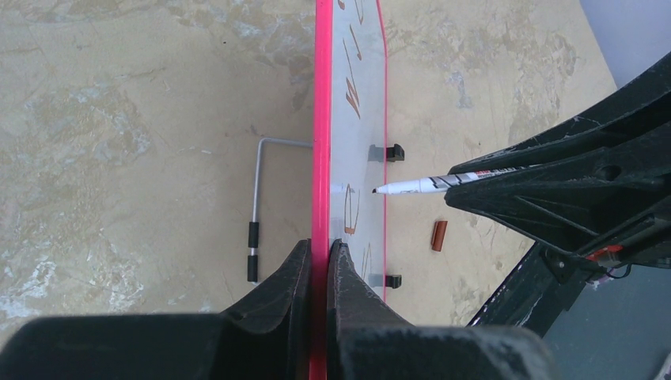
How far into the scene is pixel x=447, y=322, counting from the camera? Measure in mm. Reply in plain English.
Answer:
The distance from the camera to pixel x=447, y=322 is 453 millimetres.
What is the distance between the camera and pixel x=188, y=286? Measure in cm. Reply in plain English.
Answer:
Relative to the camera, pixel x=188, y=286 sits at a depth of 32.7 centimetres.
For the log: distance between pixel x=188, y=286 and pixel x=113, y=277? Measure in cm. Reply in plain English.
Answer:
From pixel x=188, y=286 to pixel x=113, y=277 it is 6.4 centimetres.
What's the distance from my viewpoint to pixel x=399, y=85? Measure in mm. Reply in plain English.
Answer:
Measured from the camera, pixel x=399, y=85 is 437 millimetres away.
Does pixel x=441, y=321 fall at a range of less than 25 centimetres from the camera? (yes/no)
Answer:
No
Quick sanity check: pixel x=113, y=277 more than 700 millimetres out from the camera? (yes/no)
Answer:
No
